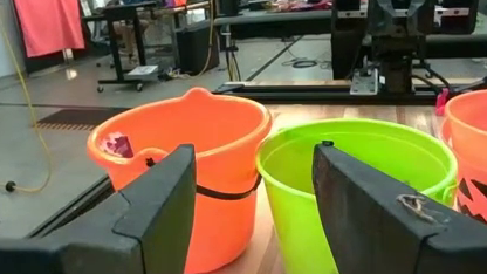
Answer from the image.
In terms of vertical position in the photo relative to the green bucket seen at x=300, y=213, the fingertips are further up.
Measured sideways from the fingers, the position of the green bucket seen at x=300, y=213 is 0.043 m to the right.
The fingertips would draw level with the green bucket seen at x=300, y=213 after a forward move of 0.117 m.
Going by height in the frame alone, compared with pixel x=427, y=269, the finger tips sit higher.
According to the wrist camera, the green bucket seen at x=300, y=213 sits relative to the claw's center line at 0.108 m down.
